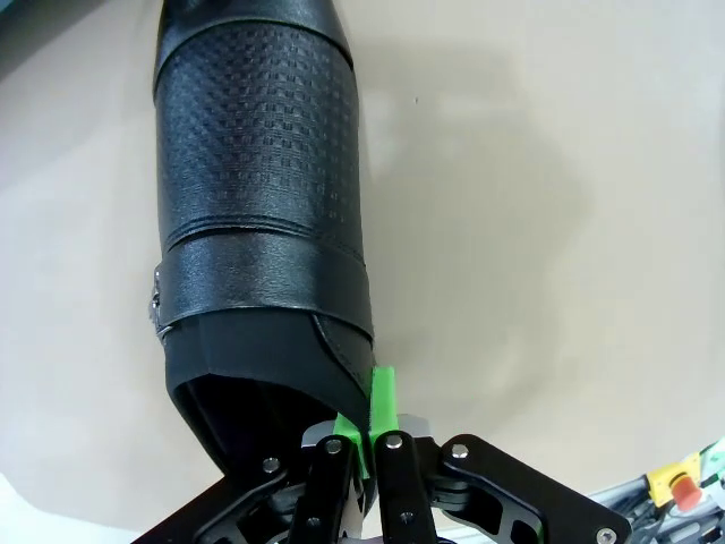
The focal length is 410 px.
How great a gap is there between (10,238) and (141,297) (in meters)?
0.116

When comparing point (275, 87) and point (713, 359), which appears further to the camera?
point (713, 359)

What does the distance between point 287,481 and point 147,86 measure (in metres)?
0.183

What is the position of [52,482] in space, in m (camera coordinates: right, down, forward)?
(-0.330, 0.216, 0.306)

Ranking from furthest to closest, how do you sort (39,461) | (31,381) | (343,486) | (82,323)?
(39,461) > (31,381) > (82,323) > (343,486)

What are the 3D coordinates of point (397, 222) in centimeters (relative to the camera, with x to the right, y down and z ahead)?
(1.5, -2.6, 18.8)

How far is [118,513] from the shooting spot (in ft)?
1.015

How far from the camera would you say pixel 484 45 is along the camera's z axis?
15.4cm

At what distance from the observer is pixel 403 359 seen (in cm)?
21.7

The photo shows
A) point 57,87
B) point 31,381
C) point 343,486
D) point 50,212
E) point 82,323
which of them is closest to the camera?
point 343,486

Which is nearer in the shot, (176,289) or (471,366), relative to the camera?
(176,289)

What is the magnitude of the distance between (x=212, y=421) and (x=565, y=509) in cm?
11.0

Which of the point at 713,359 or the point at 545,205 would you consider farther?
the point at 713,359

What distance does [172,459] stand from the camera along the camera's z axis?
263 mm

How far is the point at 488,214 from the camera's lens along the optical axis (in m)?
0.184

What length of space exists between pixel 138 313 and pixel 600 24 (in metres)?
0.290

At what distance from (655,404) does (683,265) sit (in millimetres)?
103

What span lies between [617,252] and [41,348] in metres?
0.379

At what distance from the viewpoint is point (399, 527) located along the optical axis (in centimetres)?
7.4

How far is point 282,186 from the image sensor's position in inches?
4.41

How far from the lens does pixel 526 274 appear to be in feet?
0.638

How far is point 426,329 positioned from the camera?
209 millimetres

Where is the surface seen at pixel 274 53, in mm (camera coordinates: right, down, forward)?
(-28, -70, 114)
